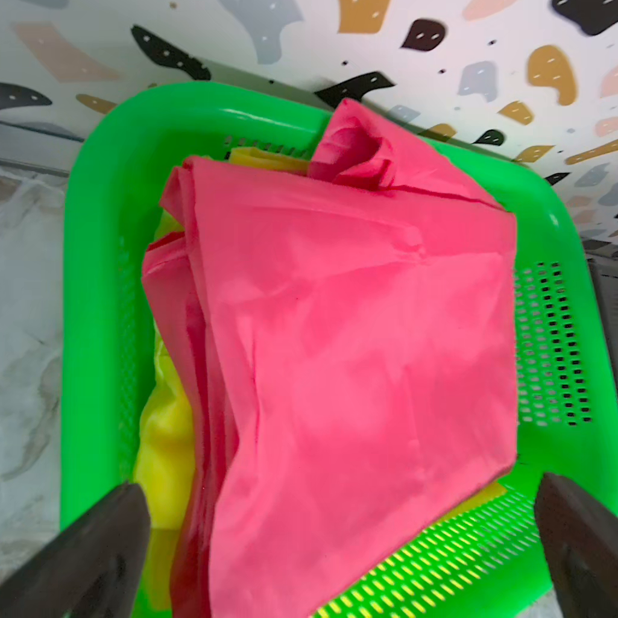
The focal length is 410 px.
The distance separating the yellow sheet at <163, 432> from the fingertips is 13.0 cm.
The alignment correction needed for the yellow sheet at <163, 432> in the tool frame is 8.5 cm to the left and 6.4 cm down.
